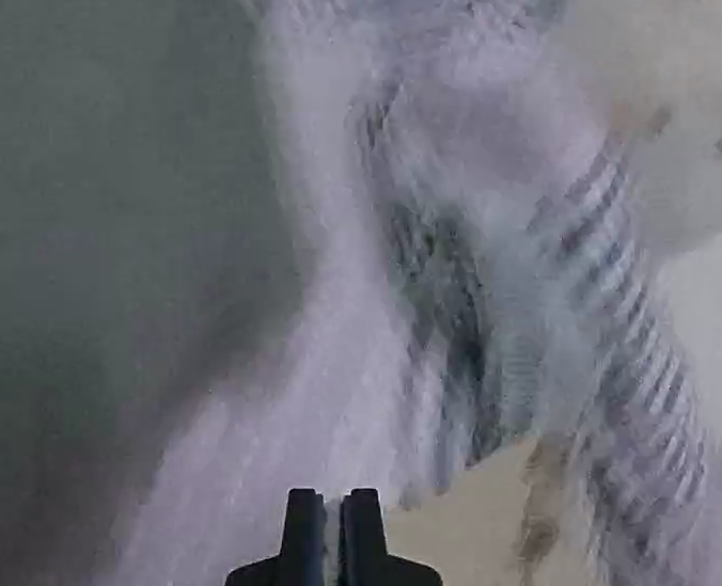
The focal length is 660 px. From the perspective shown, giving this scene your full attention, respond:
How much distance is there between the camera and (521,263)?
0.570 metres

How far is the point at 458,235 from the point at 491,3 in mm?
490

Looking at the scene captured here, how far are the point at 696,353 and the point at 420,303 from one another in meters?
1.189

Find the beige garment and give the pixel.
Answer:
(477,538)

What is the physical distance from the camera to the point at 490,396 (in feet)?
1.736

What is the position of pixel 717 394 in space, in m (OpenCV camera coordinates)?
(0.876, 0.233, 1.428)

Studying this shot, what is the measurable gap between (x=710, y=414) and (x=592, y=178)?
89.1 cm

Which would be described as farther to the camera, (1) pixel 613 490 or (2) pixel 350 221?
(1) pixel 613 490

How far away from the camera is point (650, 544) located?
1.035 metres

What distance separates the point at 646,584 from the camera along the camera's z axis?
1.072 meters

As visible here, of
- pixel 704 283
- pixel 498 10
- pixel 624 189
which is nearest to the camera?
pixel 498 10

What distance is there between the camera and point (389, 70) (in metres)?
0.789

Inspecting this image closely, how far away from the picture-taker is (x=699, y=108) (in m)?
1.230

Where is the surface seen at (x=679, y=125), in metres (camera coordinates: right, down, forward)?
(0.679, -0.364, 1.251)

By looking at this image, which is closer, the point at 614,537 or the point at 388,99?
the point at 388,99

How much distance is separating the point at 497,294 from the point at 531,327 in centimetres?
4.3

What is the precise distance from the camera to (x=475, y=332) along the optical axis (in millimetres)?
548

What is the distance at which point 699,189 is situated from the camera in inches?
51.42
